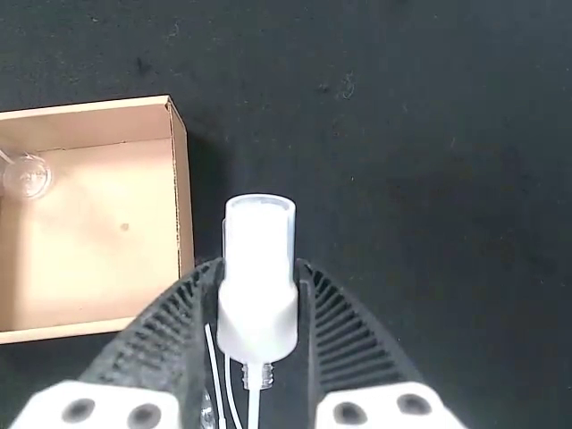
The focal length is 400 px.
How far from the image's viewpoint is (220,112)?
1.082 feet

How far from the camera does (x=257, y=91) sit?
13.10 inches

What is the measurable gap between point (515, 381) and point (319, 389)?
0.255m

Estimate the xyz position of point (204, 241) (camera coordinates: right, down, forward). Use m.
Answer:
(-0.058, 0.024, 0.305)

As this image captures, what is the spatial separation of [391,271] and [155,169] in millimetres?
195

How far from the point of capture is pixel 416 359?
0.917ft

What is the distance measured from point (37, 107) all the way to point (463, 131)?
0.346 meters

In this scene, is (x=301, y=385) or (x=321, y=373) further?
(x=301, y=385)

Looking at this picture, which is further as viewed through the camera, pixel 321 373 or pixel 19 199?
pixel 19 199

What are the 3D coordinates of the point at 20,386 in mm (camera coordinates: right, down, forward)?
(-184, 124, 285)

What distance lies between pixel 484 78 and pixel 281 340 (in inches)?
11.72

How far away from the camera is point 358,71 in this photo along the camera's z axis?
0.332 meters

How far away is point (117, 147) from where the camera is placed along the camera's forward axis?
0.323m

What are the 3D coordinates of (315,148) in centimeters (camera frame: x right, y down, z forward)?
(2.7, -4.8, 31.8)

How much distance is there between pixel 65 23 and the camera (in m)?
0.357

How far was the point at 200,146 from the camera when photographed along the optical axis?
32.4cm

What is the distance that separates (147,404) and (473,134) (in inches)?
12.18

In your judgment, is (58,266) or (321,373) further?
(58,266)

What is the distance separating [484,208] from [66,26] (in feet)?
1.243

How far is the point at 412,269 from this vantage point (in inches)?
11.51

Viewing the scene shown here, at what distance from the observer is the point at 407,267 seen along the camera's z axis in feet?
0.961
